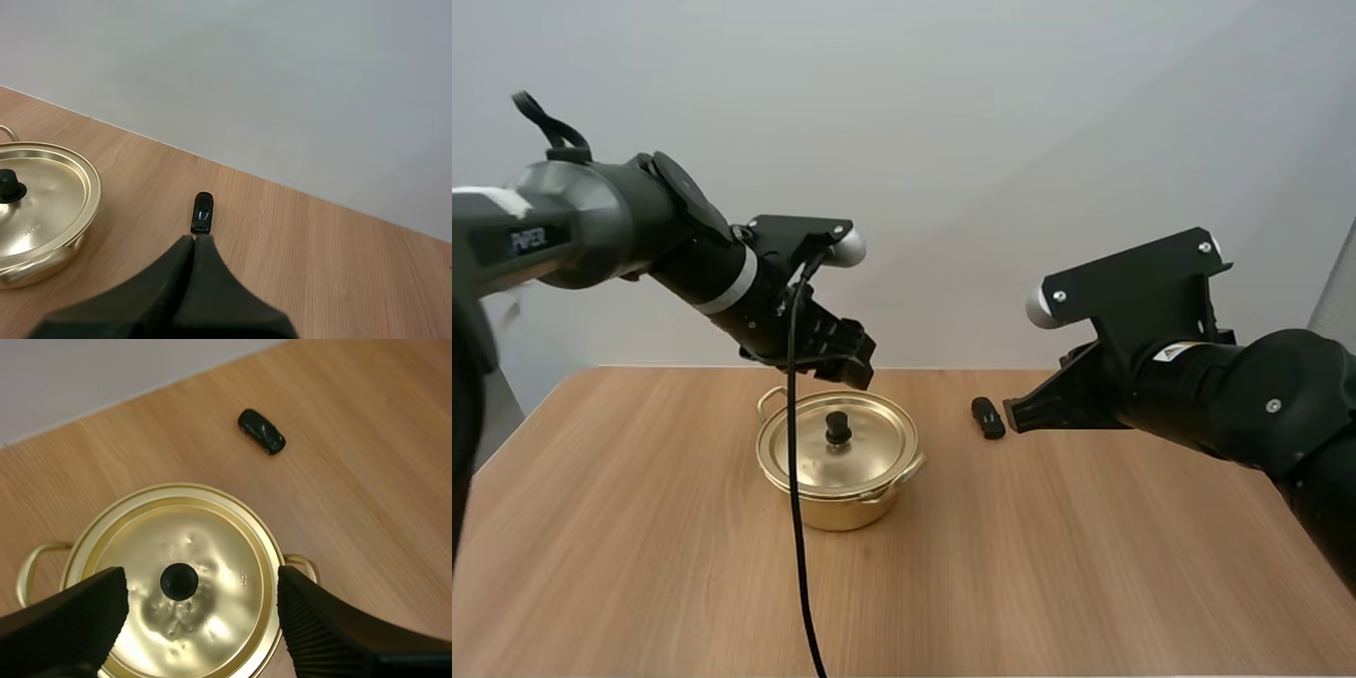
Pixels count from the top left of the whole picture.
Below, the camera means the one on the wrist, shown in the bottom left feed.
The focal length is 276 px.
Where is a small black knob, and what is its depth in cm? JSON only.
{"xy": [178, 581], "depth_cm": 18.6}
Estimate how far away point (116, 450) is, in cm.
31.9
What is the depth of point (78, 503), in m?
0.291
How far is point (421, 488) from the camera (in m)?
0.362
